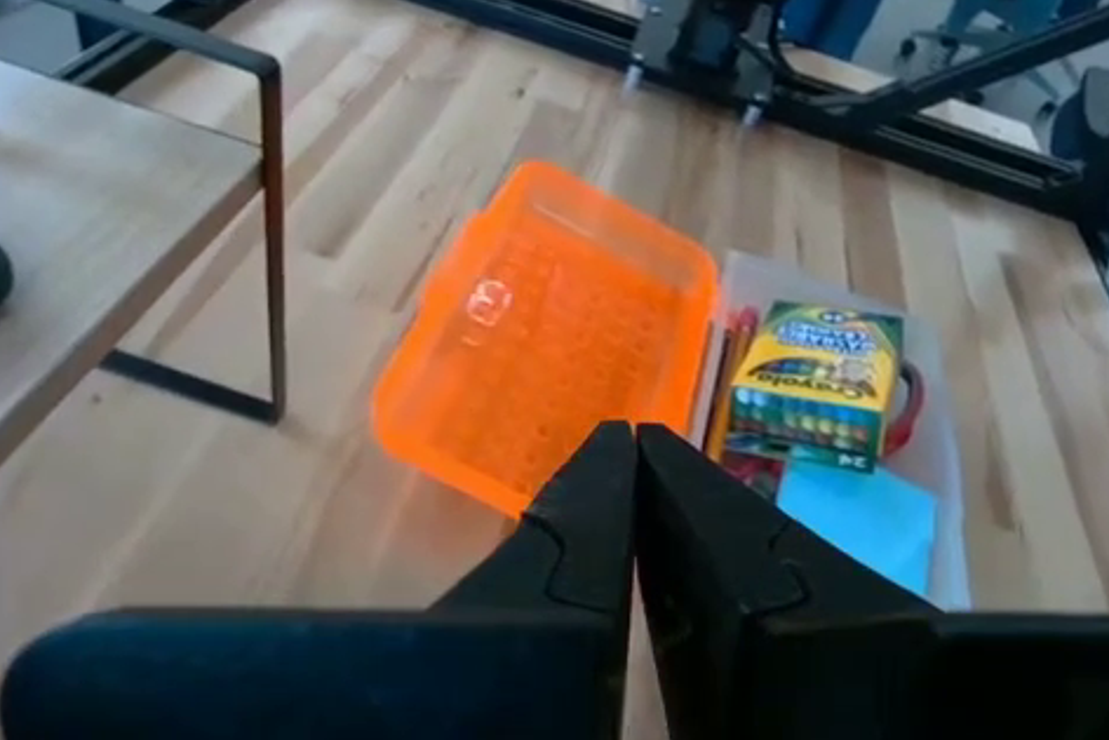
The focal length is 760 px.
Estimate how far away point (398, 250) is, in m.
0.452
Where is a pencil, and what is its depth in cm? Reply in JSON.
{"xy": [741, 337], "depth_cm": 43.4}
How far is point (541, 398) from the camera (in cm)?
39.5
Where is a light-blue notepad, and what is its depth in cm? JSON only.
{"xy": [865, 510], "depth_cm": 36.4}
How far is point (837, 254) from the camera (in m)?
0.557
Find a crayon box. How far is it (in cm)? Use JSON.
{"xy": [818, 370], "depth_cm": 38.3}
